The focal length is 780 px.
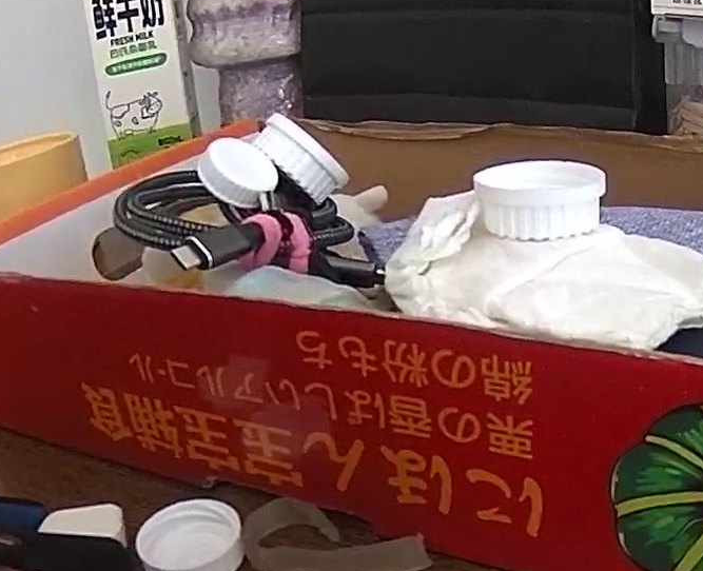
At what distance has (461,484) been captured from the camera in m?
0.182

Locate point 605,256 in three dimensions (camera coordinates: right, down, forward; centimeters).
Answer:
(7.2, -1.0, 21.8)

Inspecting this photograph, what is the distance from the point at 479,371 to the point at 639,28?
14.36 inches

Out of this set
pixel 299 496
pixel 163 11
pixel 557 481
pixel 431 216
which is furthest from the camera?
pixel 163 11

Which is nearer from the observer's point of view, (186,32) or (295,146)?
(295,146)

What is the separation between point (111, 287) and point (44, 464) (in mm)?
91

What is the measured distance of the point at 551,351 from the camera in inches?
6.12

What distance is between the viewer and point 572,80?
0.478 meters

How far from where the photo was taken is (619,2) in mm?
441

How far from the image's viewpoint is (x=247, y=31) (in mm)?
595

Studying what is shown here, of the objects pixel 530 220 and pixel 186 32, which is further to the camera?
pixel 186 32

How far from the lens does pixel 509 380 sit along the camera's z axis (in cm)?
16.3

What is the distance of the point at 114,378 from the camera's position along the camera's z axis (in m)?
0.233

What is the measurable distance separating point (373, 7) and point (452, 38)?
2.62 inches

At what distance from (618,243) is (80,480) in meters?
0.191

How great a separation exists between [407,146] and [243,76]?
269mm

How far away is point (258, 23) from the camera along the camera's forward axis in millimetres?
593

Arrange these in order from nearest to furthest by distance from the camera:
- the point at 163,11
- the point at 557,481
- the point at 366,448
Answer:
1. the point at 557,481
2. the point at 366,448
3. the point at 163,11

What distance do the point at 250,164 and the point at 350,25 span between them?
31.1 centimetres

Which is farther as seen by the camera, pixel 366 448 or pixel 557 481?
pixel 366 448

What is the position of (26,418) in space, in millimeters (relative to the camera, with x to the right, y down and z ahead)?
(-123, 45, 275)

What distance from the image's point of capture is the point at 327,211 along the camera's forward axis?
0.295 m

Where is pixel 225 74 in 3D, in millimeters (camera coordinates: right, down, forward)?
(-107, -179, 638)
